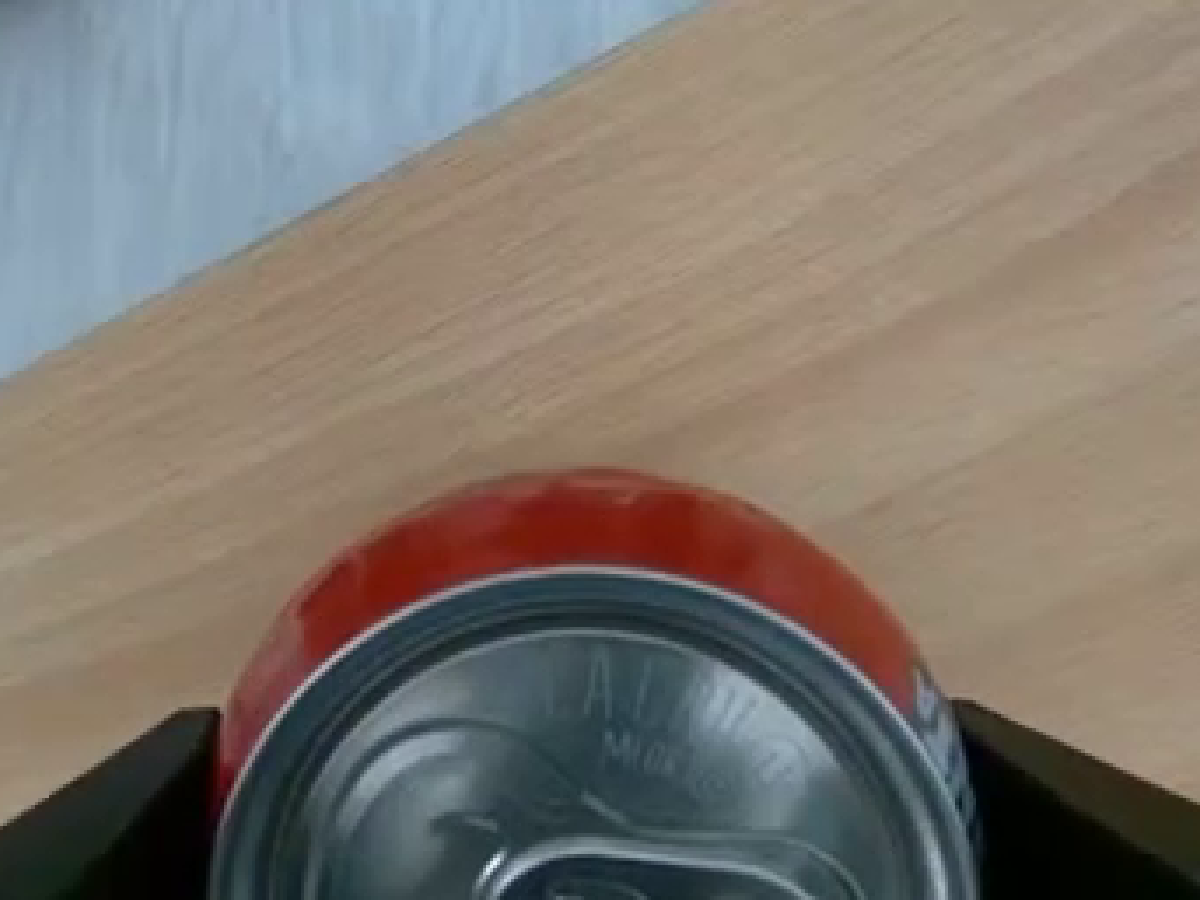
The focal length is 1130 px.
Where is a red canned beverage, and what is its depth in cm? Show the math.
Position in the image: (593, 898)
Edges: (222, 842), (970, 842)
Size in the image = 970 − 222 = 748 px
True size ≈ 5.4 cm
Depth = focal length × true size ÷ size in the image = 1130 × 5.4 ÷ 748 = 8.2 cm
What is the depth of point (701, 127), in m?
0.187
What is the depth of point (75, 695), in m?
0.211
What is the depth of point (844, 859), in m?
0.080
